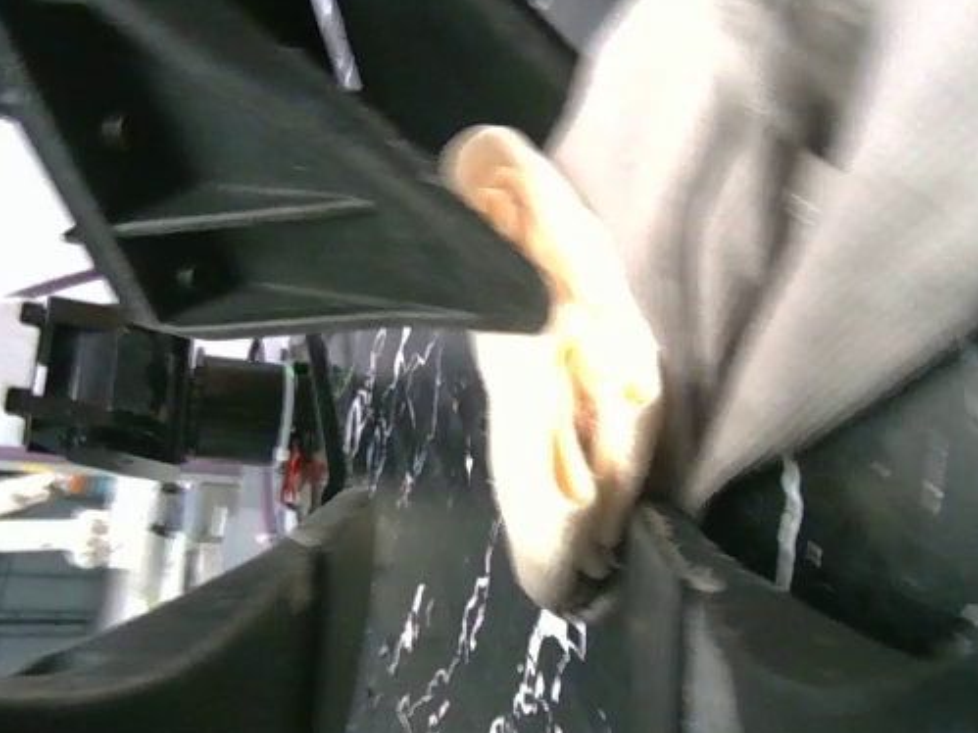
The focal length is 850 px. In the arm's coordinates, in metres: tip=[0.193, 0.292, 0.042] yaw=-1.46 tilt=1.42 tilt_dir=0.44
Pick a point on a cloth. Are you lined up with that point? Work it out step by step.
Cloth: pixel (573, 379)
Where the gripper would land if lowered straight down: (501, 507)
Error right in the image: about 0.019 m
Error up in the image: about 0.018 m
Image right, in the arm's axes = (cos(yaw), sin(yaw)) = (cos(-1.46), sin(-1.46)) = (0.111, -0.994)
Image up, in the arm's axes = (-sin(yaw), cos(yaw)) = (0.994, 0.111)
Move = error right * image right + error up * image up = 0.019 * (0.111, -0.994) + 0.018 * (0.994, 0.111) = (0.020, -0.017) m
Goal = tip + move = (0.193, 0.292) + (0.020, -0.017) = (0.213, 0.275) m
Length of the move = sqrt(0.020^2 + (-0.017)^2) = 0.026 m
Lined up (within 0.02 m)? 0.026 >= 0.02, so no
